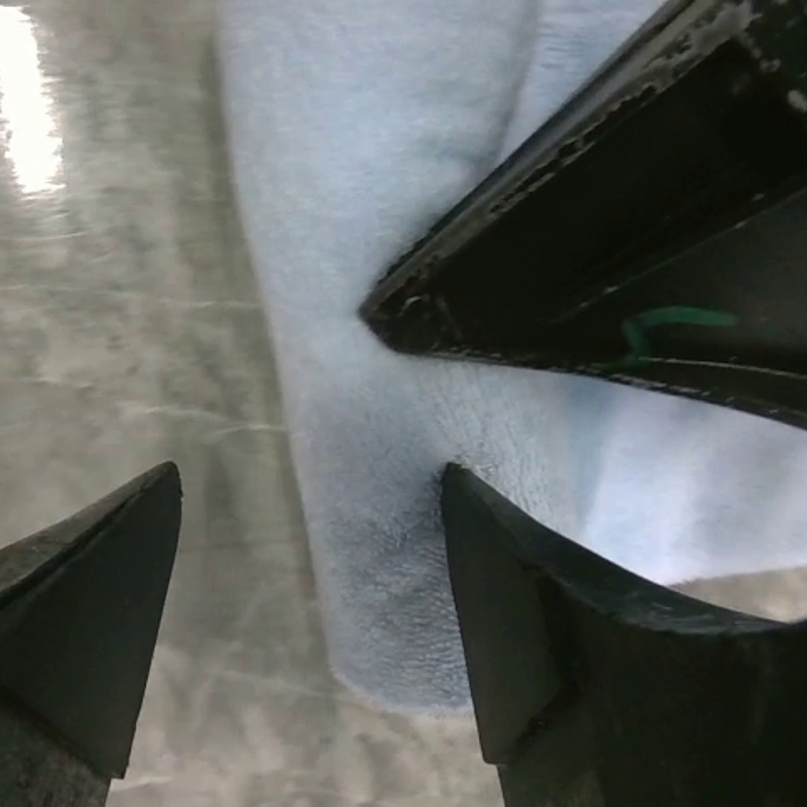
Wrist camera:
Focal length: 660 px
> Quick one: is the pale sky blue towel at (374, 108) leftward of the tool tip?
nope
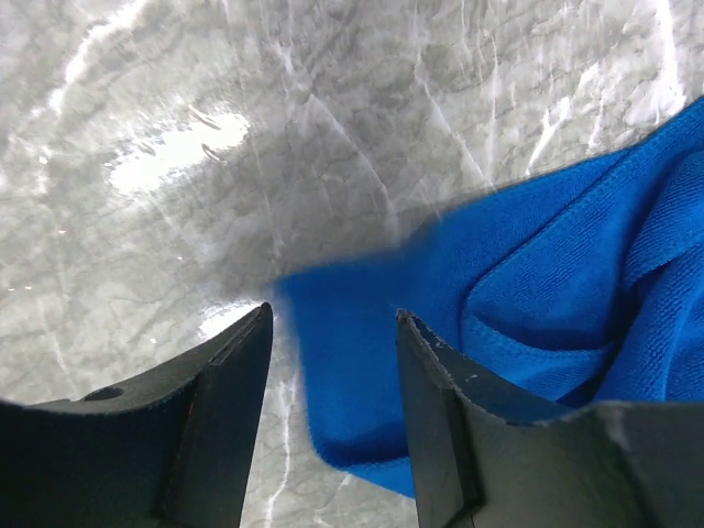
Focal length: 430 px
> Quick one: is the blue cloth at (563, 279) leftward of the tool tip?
nope
